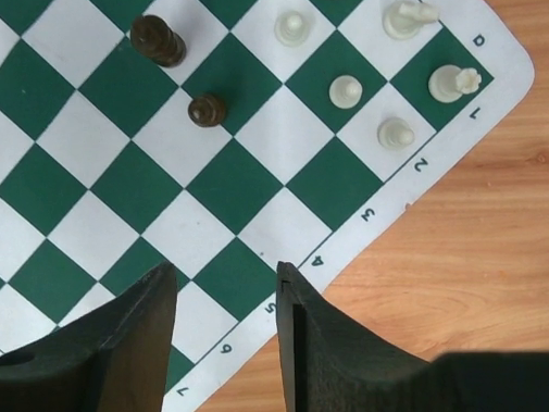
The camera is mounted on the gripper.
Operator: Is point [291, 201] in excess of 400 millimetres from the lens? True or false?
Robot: False
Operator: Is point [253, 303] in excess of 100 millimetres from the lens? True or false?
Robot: True
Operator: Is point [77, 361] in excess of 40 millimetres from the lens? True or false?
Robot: True
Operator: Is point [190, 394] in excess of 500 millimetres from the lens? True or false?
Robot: False
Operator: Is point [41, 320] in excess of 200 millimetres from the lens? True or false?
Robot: True
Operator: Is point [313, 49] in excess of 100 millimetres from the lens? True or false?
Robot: True
